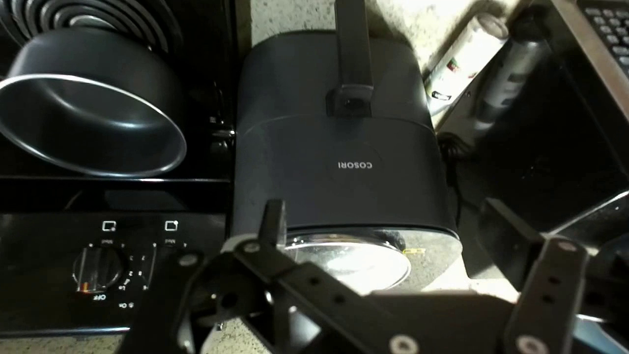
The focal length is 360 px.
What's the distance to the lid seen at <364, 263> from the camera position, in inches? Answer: The depth is 14.4 in.
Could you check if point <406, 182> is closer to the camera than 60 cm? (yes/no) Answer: Yes
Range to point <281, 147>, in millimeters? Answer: It's about 380 mm away.
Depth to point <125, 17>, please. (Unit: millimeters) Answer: Around 382 mm.
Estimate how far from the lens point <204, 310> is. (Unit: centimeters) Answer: Somewhere near 11.2 cm.
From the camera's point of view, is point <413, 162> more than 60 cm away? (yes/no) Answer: No
